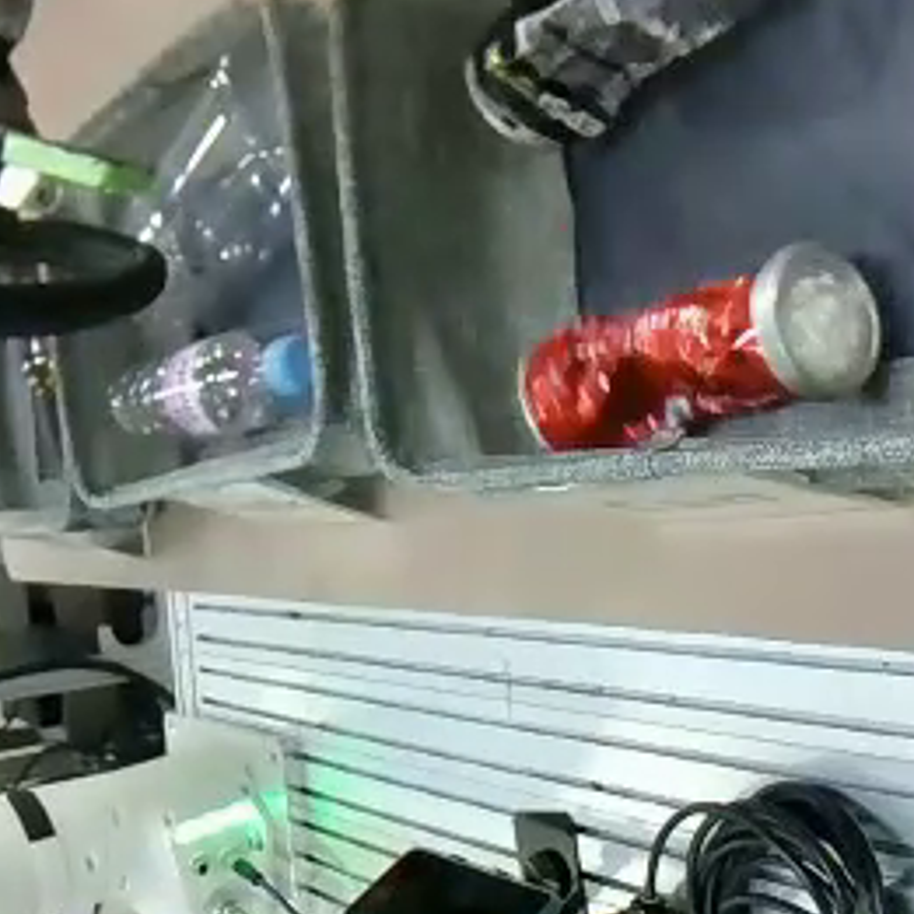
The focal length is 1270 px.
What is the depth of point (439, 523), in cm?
61.1
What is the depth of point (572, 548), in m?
0.539
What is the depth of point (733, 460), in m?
0.353
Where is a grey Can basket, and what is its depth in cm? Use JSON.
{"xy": [467, 229], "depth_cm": 51.2}
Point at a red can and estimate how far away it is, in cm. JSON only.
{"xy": [786, 334], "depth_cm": 36.6}
